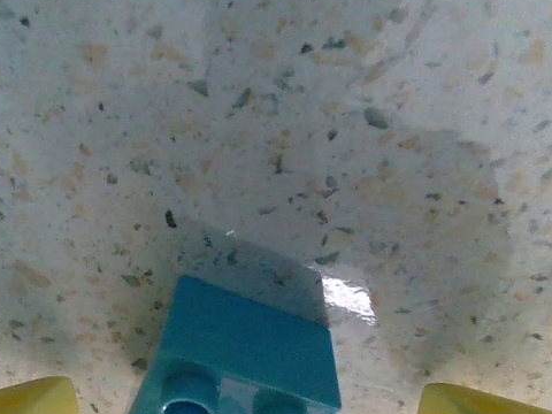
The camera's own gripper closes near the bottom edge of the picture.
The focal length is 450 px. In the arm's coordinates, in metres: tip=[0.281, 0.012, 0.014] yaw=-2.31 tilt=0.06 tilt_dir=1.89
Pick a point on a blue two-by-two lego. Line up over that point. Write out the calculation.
Blue two-by-two lego: pixel (235, 391)
Where the gripper would land: (246, 405)
Gap right in the image ≈ -0.001 m
Gap up in the image ≈ 0.019 m
Image right, in the arm's axes = (cos(yaw), sin(yaw)) = (cos(-2.31), sin(-2.31)) = (-0.674, -0.739)
Image up, in the arm's axes = (-sin(yaw), cos(yaw)) = (0.739, -0.674)
Move = gap right × image right + gap up × image up = -0.001 × (-0.674, -0.739) + 0.019 × (0.739, -0.674) = (0.015, -0.012) m
Goal = tip + move = (0.281, 0.012) + (0.015, -0.012) = (0.296, 0.000) m
Length of the move = √(0.015² + (-0.012)²) = 0.019 m
Already lined up (within 0.02 m)? 0.019 < 0.02, so yes
